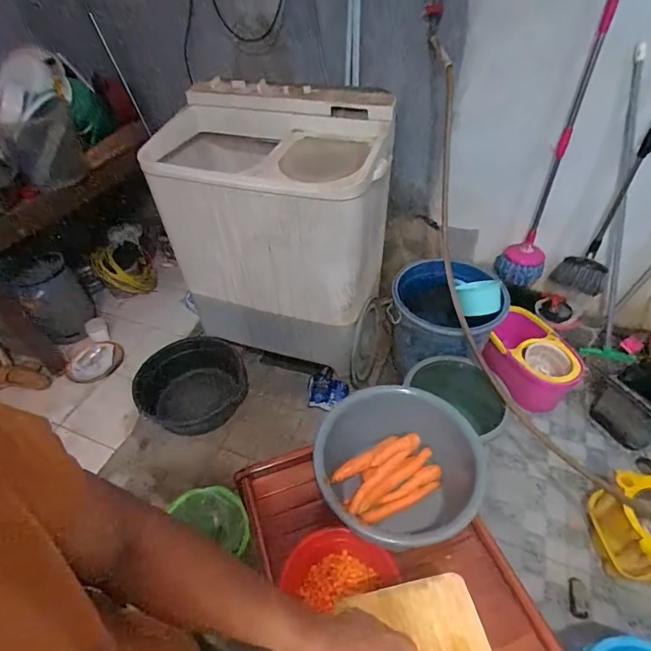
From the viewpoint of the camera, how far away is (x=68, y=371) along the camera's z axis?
168.7cm

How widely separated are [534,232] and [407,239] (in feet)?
1.786

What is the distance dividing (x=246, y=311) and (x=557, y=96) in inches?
55.07

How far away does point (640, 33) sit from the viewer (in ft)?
4.212

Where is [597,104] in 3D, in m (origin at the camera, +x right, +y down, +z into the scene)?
(0.965, -0.787, 1.476)

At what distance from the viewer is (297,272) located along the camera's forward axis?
4.525 ft

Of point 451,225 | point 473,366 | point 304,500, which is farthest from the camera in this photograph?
point 451,225

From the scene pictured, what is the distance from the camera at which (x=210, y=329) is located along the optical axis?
1721mm

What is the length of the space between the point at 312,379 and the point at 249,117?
982 mm

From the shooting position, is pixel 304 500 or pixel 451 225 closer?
pixel 304 500

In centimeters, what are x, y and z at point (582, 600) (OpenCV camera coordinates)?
(74.2, 79.6, 120.0)

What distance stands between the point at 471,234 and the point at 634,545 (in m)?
1.323

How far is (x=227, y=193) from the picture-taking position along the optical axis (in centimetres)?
115.6

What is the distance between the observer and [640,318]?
1821 mm

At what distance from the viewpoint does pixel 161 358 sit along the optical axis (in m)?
1.681

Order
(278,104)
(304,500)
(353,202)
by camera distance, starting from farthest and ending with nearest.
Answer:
(278,104) > (353,202) > (304,500)

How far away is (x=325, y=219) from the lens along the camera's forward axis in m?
1.179

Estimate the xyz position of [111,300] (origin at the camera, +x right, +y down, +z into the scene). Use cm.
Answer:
(-109.5, -12.7, 212.3)

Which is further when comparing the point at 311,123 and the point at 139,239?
the point at 139,239

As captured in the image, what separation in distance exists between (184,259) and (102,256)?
642 mm

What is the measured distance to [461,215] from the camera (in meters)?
1.970

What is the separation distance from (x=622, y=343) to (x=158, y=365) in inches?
75.44
